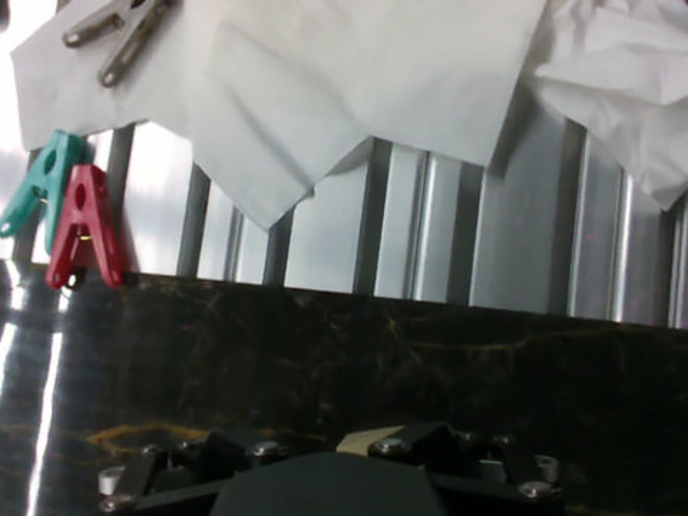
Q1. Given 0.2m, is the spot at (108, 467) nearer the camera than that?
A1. no

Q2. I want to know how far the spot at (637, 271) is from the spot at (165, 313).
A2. about 0.200m

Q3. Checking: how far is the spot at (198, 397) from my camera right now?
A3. about 0.281m

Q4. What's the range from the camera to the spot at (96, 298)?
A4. about 0.293m

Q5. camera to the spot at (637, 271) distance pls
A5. about 0.263m

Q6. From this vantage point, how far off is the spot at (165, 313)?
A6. about 0.287m

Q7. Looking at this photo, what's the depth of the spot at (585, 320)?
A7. about 0.263m

